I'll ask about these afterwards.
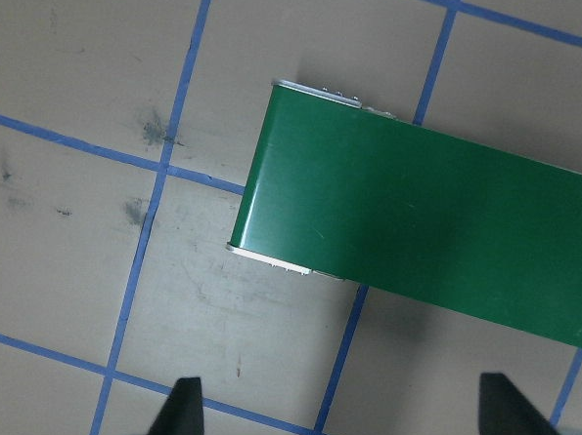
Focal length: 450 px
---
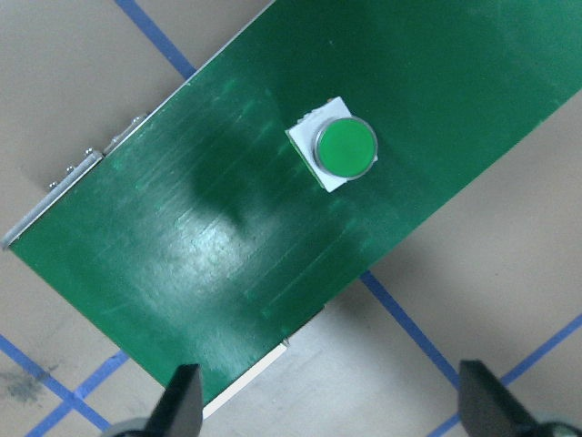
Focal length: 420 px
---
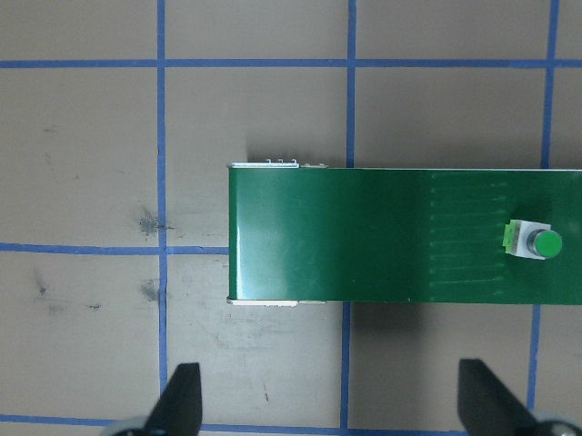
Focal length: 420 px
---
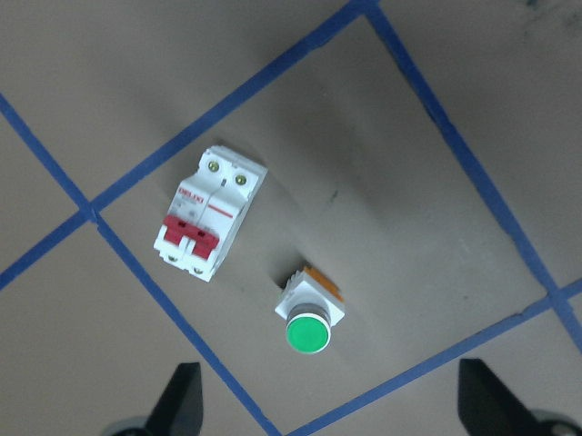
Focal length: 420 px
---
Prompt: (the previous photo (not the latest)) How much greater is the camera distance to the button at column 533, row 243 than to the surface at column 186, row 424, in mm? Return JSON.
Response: {"value_mm": 302}

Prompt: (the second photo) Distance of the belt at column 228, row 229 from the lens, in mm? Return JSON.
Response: {"value_mm": 241}

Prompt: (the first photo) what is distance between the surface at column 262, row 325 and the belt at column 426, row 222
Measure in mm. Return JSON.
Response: {"value_mm": 212}

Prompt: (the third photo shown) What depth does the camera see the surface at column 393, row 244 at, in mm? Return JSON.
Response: {"value_mm": 467}

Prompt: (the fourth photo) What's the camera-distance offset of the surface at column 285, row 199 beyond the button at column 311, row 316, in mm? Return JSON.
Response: {"value_mm": 39}

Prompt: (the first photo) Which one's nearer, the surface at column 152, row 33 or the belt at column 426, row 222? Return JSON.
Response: {"value": "belt at column 426, row 222"}

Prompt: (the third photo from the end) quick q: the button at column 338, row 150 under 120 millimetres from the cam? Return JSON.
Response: {"value": false}

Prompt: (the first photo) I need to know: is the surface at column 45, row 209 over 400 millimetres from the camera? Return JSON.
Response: {"value": true}

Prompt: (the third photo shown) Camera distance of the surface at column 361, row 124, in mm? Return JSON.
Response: {"value_mm": 531}

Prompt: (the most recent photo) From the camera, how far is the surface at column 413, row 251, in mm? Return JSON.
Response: {"value_mm": 294}

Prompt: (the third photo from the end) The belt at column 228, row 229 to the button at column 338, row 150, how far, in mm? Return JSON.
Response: {"value_mm": 77}

